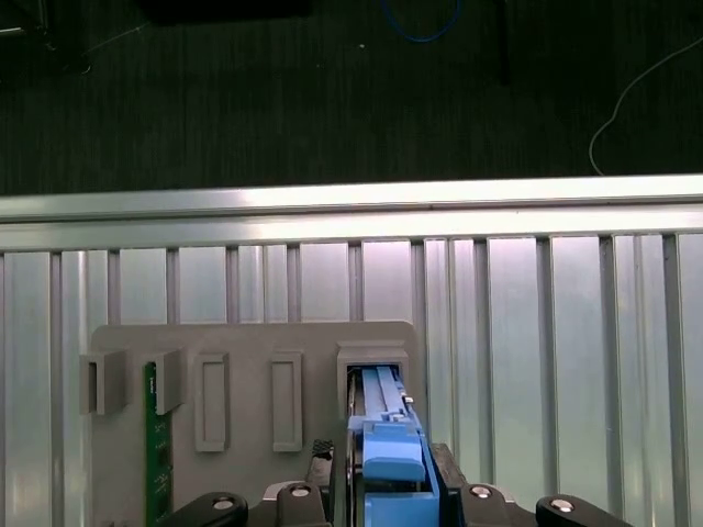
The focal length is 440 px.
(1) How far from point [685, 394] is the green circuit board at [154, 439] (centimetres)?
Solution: Approximately 33 centimetres.
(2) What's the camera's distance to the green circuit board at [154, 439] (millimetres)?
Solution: Its depth is about 253 millimetres.
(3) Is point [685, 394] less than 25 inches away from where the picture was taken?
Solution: Yes
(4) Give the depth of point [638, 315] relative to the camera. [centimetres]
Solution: Around 27 centimetres.
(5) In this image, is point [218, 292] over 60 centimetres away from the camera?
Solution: No
